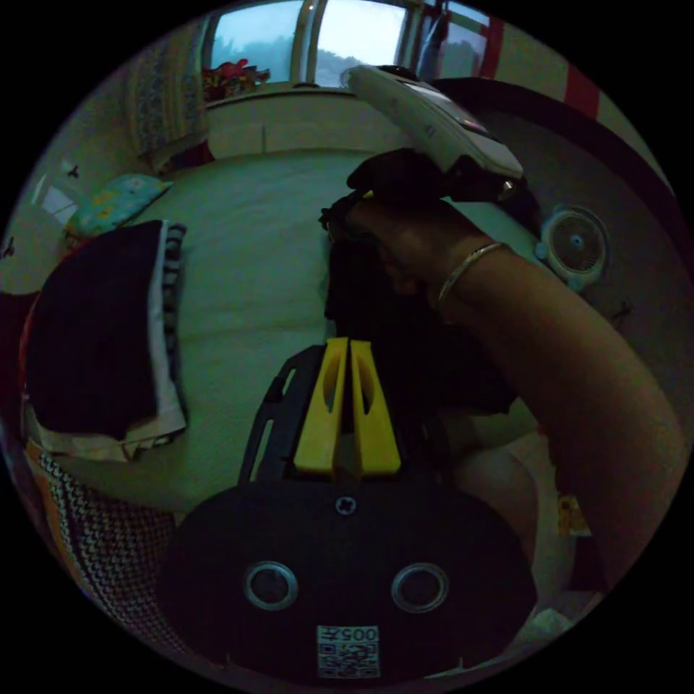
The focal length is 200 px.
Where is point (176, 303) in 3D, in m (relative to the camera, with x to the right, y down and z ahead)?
(-0.371, -0.107, 0.330)

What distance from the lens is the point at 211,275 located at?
37.1 centimetres

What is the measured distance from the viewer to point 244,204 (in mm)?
520

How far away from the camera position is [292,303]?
14.40 inches

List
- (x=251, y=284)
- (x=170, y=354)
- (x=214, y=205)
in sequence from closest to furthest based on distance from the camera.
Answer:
(x=170, y=354)
(x=251, y=284)
(x=214, y=205)

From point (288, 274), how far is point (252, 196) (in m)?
0.49

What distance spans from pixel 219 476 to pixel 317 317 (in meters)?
0.31

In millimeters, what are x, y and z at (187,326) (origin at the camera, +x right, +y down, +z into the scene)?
(-315, -52, 317)

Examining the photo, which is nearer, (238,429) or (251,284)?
(238,429)

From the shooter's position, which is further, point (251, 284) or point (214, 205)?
point (214, 205)

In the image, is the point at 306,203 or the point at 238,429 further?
the point at 306,203

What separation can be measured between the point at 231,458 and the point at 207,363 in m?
0.16

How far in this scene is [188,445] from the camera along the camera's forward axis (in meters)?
0.24

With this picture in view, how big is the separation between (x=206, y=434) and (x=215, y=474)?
0.07 m

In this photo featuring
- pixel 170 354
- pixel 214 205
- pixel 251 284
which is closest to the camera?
pixel 170 354

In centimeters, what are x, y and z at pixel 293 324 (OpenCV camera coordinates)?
(-9.9, -5.0, 34.8)

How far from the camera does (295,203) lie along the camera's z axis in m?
0.54

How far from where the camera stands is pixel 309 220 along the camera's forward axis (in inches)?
19.23

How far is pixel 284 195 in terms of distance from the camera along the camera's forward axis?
22.20 inches

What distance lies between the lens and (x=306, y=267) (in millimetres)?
406

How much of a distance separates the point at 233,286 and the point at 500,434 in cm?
62.5

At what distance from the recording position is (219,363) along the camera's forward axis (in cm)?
30.4

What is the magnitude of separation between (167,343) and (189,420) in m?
0.14
